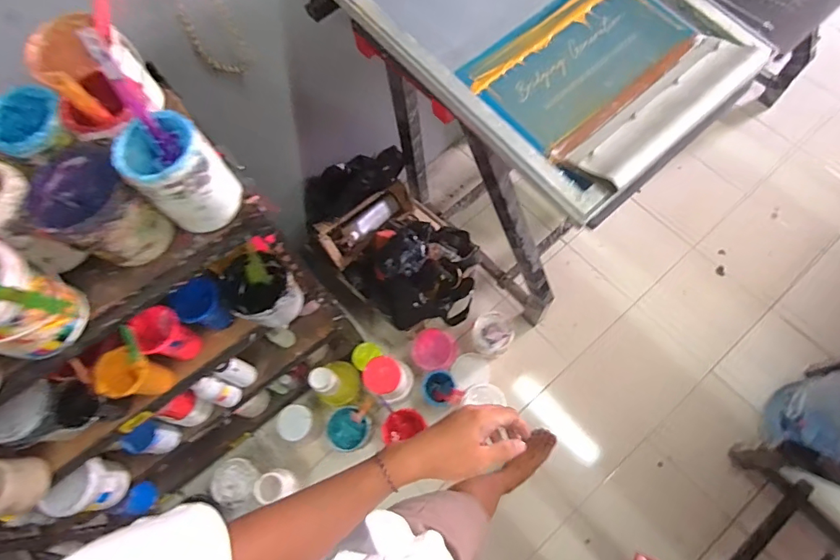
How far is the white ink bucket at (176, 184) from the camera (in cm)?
62.8
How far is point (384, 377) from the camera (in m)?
1.260
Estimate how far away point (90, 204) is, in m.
0.583
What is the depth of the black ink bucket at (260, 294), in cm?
90.8
